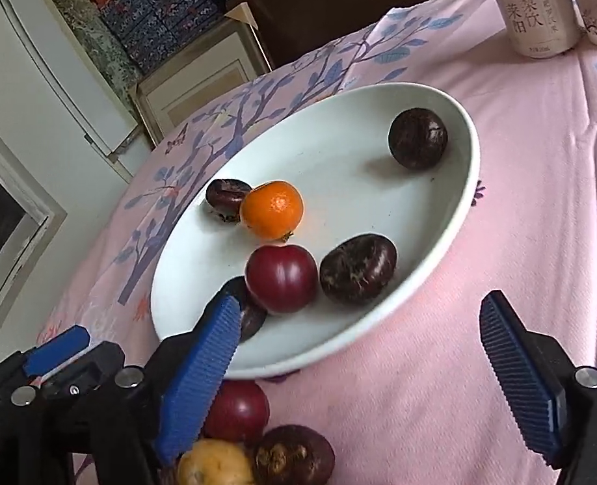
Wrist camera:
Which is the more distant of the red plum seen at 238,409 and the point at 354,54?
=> the point at 354,54
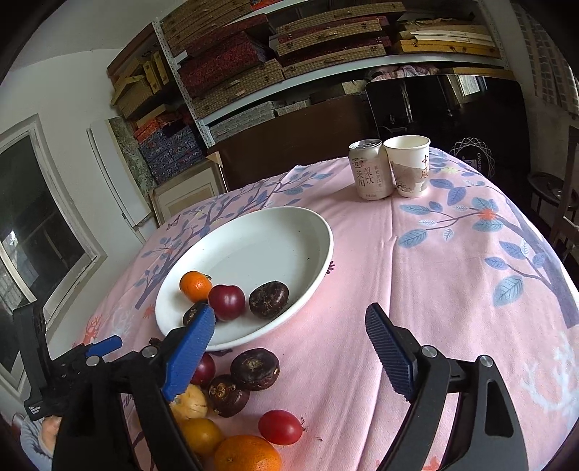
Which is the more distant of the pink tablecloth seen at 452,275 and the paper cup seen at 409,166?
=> the paper cup
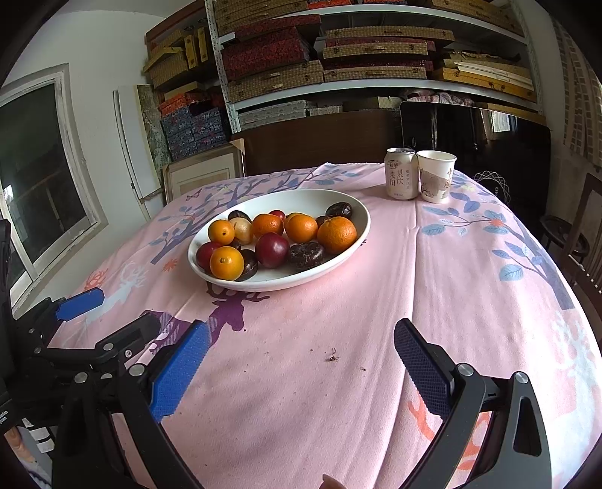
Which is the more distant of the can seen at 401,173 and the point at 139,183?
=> the point at 139,183
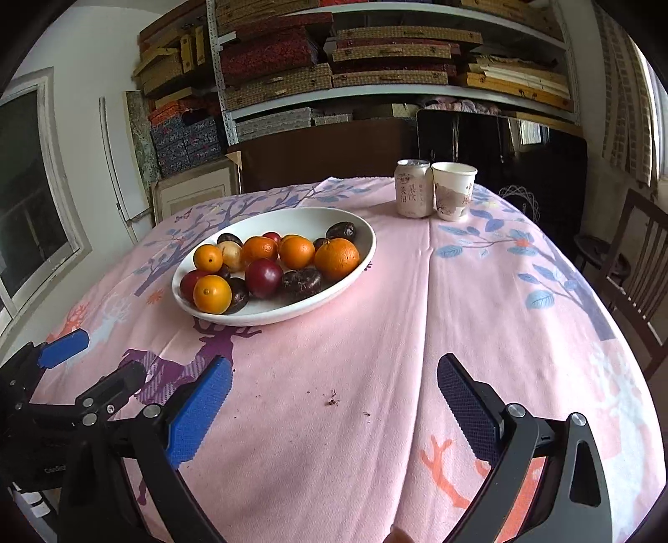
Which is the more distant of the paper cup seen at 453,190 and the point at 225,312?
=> the paper cup seen at 453,190
